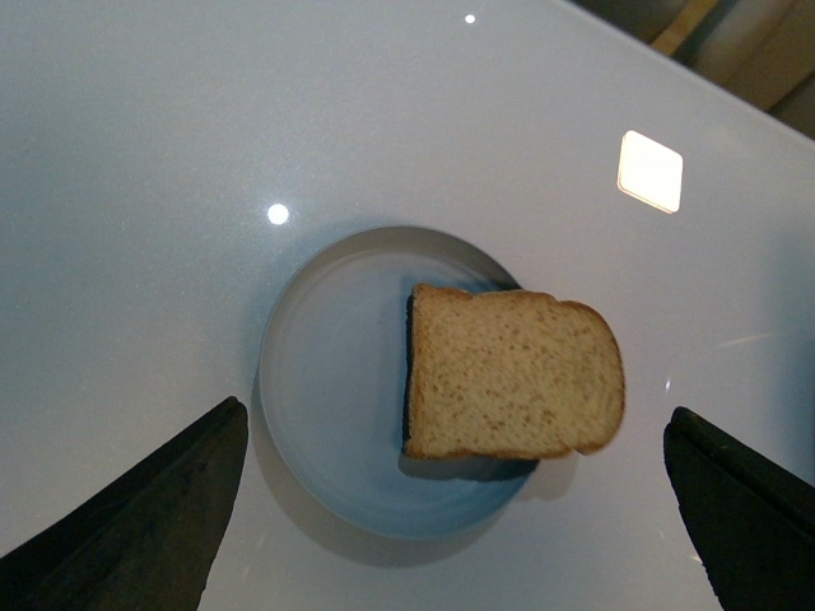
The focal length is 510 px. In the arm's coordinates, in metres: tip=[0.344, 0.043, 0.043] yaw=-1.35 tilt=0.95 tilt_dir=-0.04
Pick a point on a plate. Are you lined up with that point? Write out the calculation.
Plate: pixel (325, 383)
Going straight down, the gripper lands at: (283, 481)
Offset right in the picture ≈ 0.019 m
Offset up in the picture ≈ 0.059 m
Picture right, in the arm's axes = (cos(yaw), sin(yaw)) = (cos(-1.35), sin(-1.35)) = (0.219, -0.976)
Picture up, in the arm's axes = (-sin(yaw), cos(yaw)) = (0.976, 0.219)
Move = offset right · picture right + offset up · picture up = 0.019 · (0.219, -0.976) + 0.059 · (0.976, 0.219) = (0.062, -0.006) m
Target = tip + move = (0.344, 0.043) + (0.062, -0.006) = (0.406, 0.037) m
Length of the move = √(0.062² + (-0.006)²) = 0.062 m
Lined up (within 0.02 m)? 0.062 ≥ 0.02, so no
